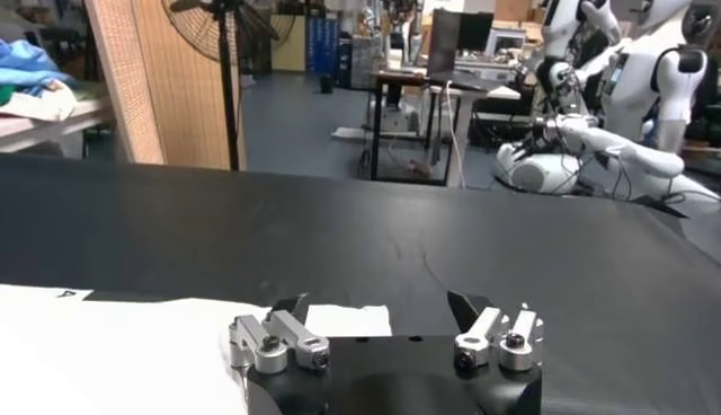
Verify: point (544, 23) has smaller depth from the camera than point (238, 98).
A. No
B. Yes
A.

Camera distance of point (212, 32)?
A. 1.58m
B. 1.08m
A.

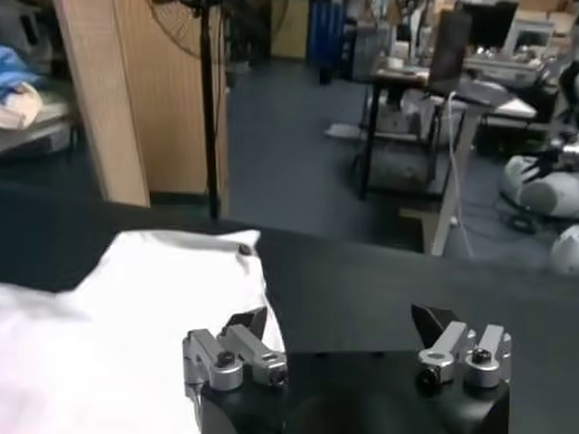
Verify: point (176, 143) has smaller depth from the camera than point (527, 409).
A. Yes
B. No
B.

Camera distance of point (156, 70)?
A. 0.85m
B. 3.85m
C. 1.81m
C.

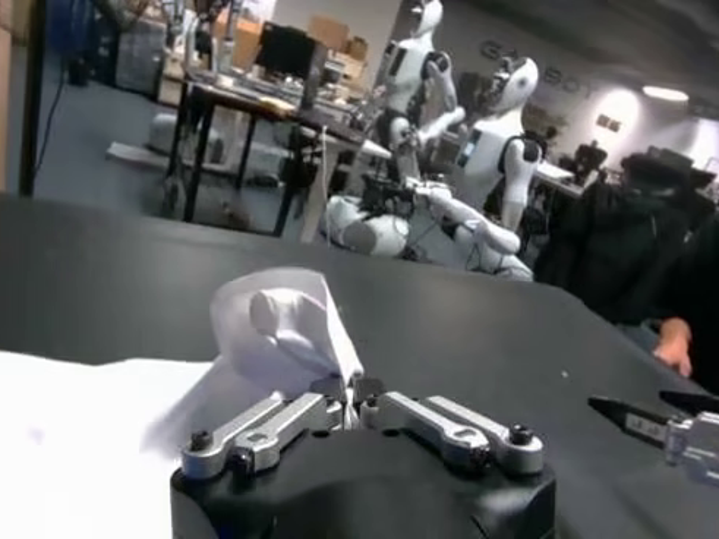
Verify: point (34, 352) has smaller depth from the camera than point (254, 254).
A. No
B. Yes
B.

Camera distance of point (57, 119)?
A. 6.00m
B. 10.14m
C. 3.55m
C.

